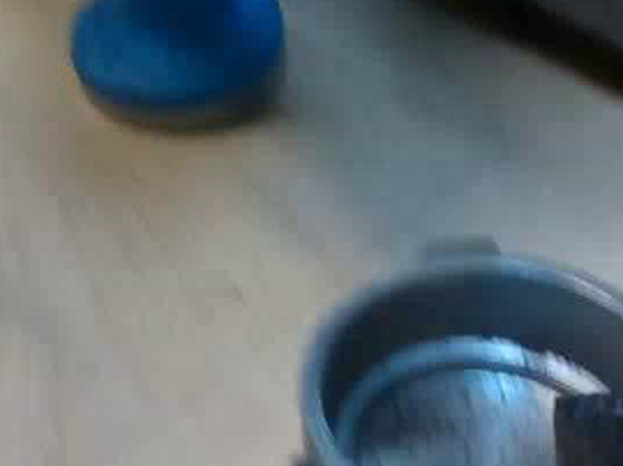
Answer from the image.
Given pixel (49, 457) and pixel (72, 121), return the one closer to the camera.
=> pixel (49, 457)
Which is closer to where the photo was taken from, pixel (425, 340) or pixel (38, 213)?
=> pixel (425, 340)
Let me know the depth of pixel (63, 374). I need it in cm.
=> 27.4 centimeters
